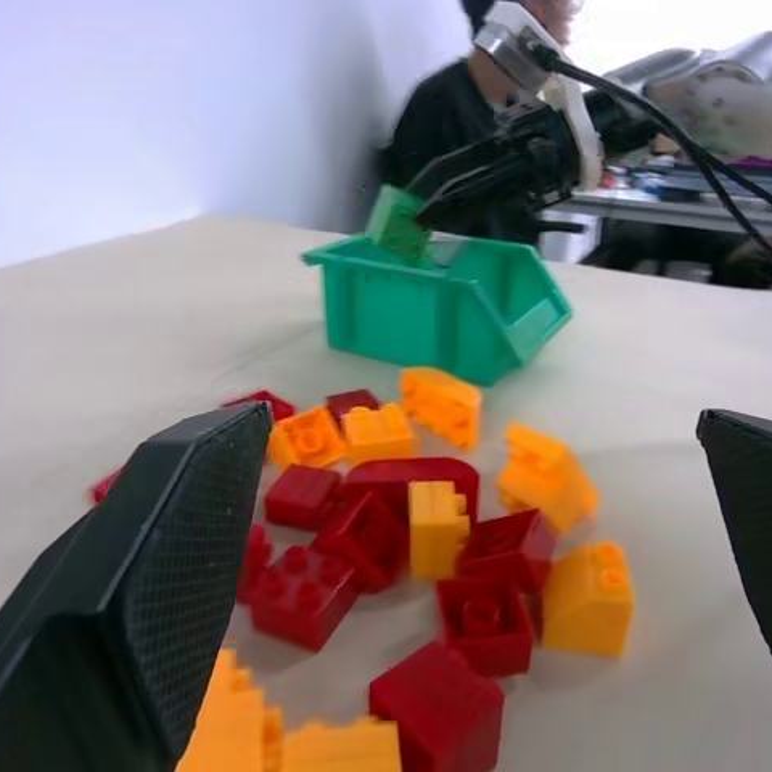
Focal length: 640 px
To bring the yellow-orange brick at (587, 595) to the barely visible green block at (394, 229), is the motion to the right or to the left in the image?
left
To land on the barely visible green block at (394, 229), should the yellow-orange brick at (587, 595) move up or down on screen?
up
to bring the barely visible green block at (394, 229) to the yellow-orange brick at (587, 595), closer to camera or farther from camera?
closer
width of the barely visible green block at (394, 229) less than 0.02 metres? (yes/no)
no
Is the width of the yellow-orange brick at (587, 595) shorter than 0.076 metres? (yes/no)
yes
